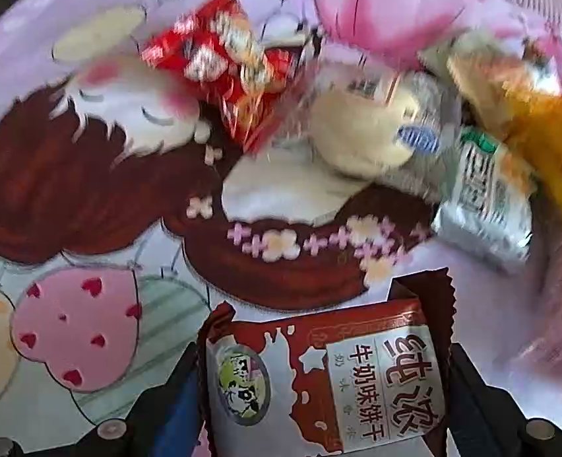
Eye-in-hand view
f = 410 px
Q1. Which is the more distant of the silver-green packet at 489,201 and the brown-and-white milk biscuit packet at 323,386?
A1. I think the silver-green packet.

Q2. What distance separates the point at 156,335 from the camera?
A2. Close to 16.2 centimeters.

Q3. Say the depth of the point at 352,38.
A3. I'd say 25.4 centimeters.

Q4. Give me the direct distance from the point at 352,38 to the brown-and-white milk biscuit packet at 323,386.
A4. Best guess: 23.5 centimeters.

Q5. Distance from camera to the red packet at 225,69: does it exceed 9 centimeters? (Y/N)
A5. Y

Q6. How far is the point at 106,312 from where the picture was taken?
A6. Around 16.4 centimeters.

